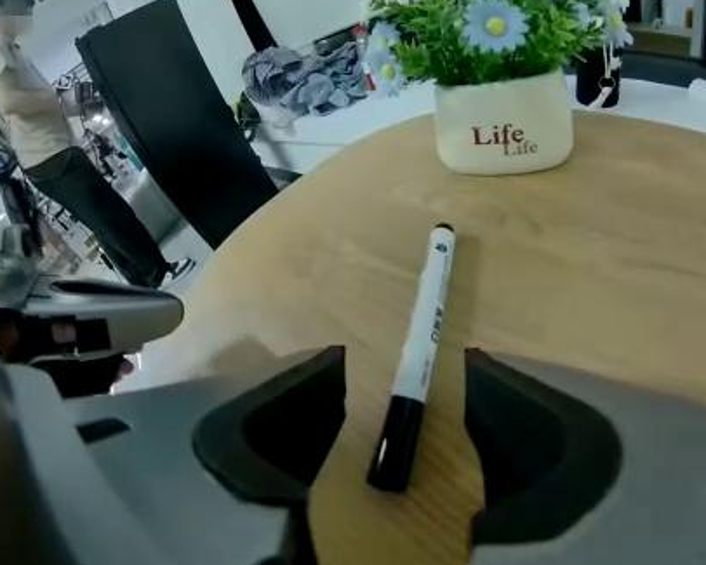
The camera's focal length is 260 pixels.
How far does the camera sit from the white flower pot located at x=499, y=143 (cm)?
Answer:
It's about 15.8 cm away.
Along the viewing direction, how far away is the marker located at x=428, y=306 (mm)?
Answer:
134 mm from the camera.
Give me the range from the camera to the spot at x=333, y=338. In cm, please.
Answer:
Roughly 16.4 cm.
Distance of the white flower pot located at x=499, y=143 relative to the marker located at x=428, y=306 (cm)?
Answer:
~13.8 cm
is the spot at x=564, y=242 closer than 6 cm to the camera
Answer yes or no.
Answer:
No
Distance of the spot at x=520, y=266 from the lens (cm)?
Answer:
About 13.4 cm from the camera.
